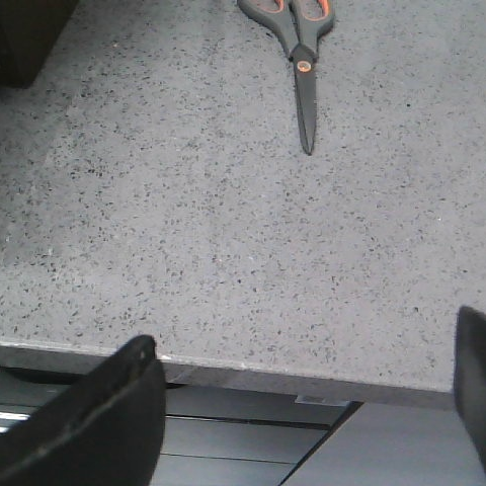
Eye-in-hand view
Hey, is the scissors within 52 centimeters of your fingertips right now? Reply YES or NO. YES
